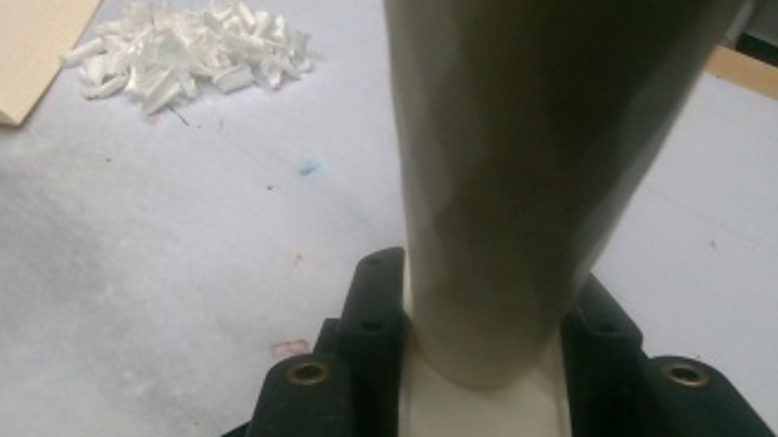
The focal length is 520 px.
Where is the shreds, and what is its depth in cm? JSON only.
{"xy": [193, 46], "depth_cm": 29.3}
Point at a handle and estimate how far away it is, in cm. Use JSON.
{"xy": [518, 172], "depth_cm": 5.4}
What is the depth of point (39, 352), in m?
0.19
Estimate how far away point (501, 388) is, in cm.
8.3
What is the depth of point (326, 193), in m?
0.26
